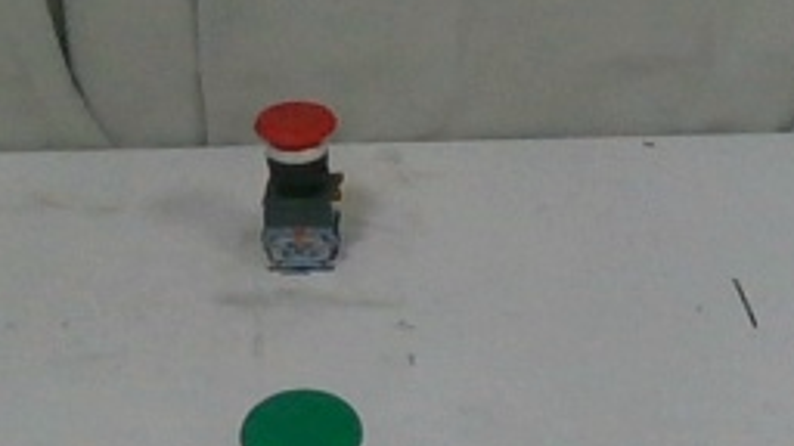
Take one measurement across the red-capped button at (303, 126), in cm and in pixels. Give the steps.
Actual span ~ 3.7 cm
Edge pixels: (255, 126), (336, 126)
Span in the image = 336 - 255 = 81 px
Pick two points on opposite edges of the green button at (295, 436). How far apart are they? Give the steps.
Actual span ~ 3.6 cm
Edge pixels: (243, 436), (361, 436)
Span in the image = 361 - 243 = 118 px
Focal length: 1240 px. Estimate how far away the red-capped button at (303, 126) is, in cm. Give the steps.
Depth = focal length * actual span / span in the image = 1240 * 3.7 / 81 = 56.6 cm
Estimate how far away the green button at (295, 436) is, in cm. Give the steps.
Depth = focal length * actual span / span in the image = 1240 * 3.6 / 118 = 37.8 cm
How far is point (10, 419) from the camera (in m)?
0.508
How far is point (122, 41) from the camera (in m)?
0.657
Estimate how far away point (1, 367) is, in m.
0.539
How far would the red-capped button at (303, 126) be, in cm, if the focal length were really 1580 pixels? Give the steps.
Depth = focal length * actual span / span in the image = 1580 * 3.7 / 81 = 72.2 cm
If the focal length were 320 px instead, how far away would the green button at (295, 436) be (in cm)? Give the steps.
Depth = focal length * actual span / span in the image = 320 * 3.6 / 118 = 9.8 cm
